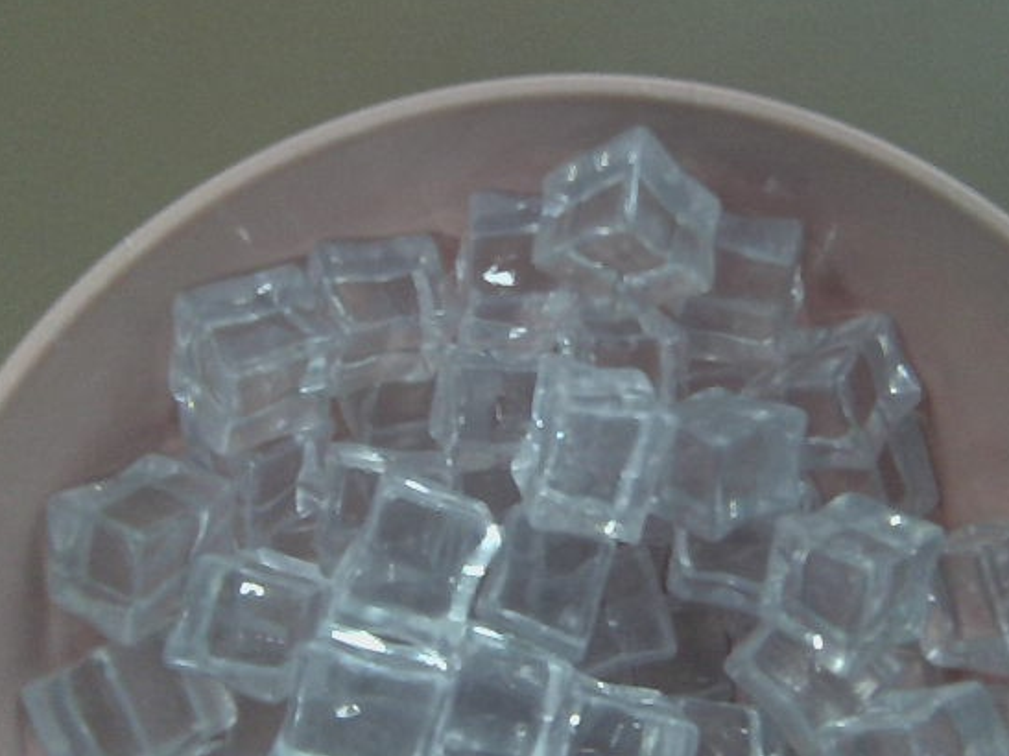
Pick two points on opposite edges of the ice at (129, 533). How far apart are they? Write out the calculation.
Physical size ≈ 2.3 cm
Edge pixels: (74, 489), (184, 576)
Size in the image = √((184 - 74)² + (576 - 489)²) = 140 px
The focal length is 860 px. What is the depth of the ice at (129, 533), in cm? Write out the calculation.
Distance from the camera = focal length · physical size / size in the image = 860 · 2.3 / 140 = 14.1 cm
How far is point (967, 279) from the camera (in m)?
0.13
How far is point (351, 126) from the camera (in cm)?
12.7
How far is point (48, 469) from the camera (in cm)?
13.3
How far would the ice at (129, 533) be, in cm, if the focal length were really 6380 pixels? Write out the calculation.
Distance from the camera = focal length · physical size / size in the image = 6380 · 2.3 / 140 = 104.8 cm
